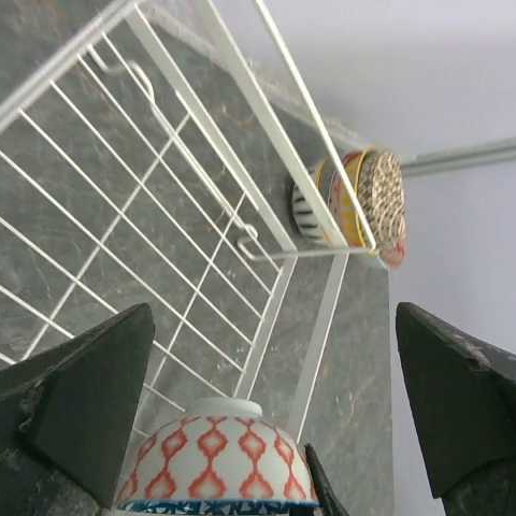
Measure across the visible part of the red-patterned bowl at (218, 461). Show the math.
True size ≈ 8.9 cm
Edge pixels: (138, 456), (303, 456)
Size in the image = 303 - 138 = 165 px
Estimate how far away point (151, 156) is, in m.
0.344
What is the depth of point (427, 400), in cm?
11.6
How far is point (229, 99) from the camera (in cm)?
43.5
